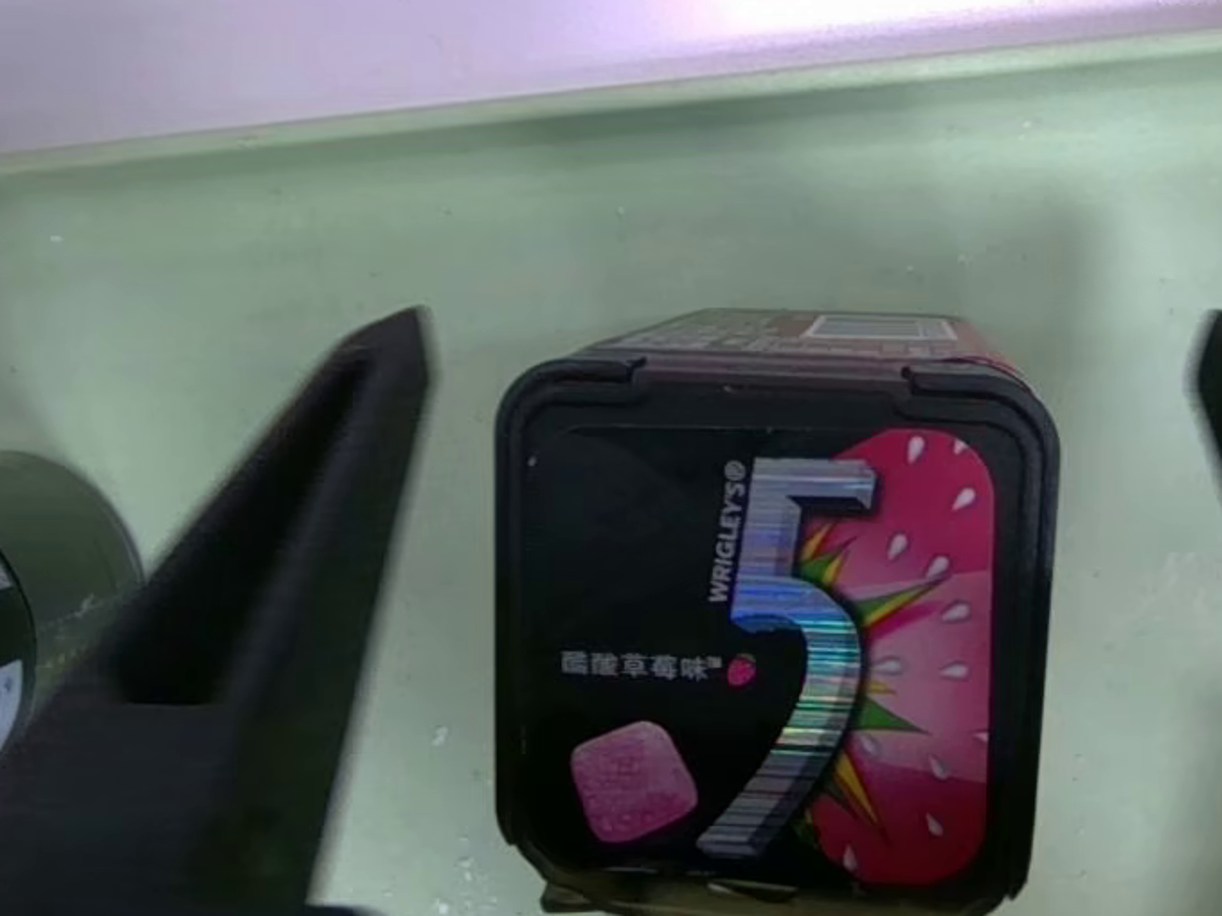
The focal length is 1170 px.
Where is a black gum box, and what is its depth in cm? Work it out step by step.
Pixel: (781, 468)
Opposite edges: (498, 617), (1045, 635)
Apparent span = √((1045 - 498)² + (635 - 617)²) = 547 px
Physical span ≈ 4.0 cm
Distance = focal length × physical span / apparent span = 1170 × 4.0 / 547 = 8.6 cm
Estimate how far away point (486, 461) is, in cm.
17.4
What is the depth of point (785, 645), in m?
0.085
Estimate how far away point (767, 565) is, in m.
0.085
